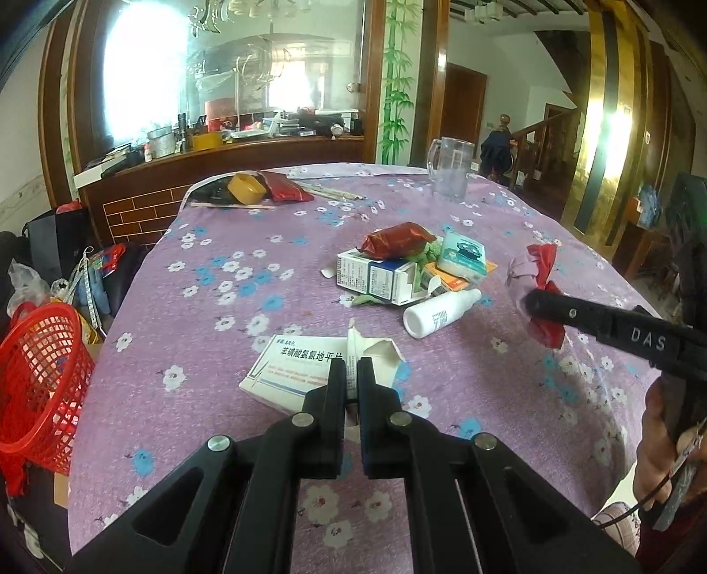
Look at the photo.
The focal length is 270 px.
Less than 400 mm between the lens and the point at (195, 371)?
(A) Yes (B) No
A
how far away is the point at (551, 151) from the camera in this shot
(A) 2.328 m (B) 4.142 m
A
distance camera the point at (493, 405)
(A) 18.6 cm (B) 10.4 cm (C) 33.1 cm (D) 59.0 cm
A
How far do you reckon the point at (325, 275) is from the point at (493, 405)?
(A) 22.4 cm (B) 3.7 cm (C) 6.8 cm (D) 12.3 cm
A
